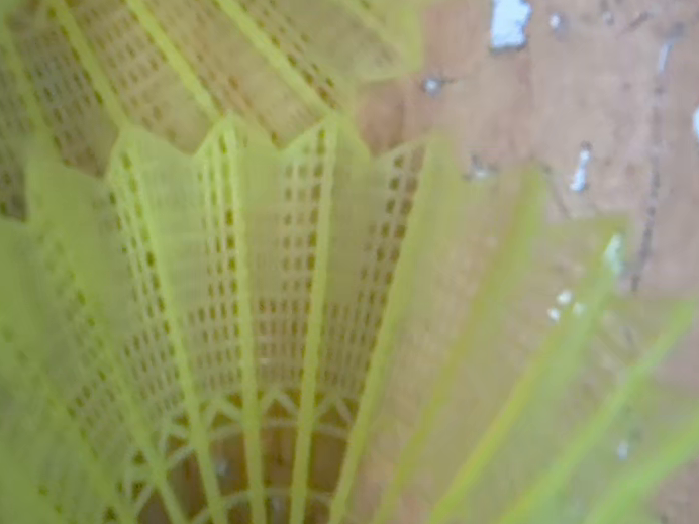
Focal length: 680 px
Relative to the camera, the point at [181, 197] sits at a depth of 3.5 in.
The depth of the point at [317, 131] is 3.6 in.
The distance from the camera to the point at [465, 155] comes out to 3.7 in.
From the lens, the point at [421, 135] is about 3.6 in away.
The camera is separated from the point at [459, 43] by 3.6 in.
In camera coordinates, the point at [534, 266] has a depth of 3.8 in.
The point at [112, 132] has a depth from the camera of 3.4 in.
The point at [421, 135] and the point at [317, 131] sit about 0.5 in from each other.
